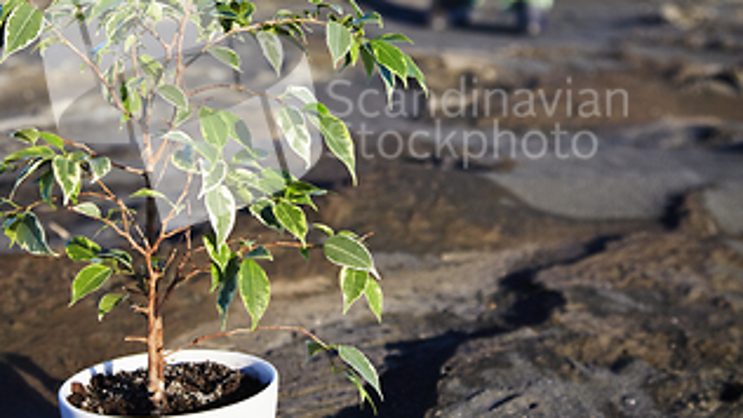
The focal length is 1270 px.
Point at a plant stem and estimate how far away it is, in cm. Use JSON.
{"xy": [154, 341], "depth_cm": 78.1}
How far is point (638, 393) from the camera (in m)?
1.01
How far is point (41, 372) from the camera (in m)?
1.07
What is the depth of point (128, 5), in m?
0.74
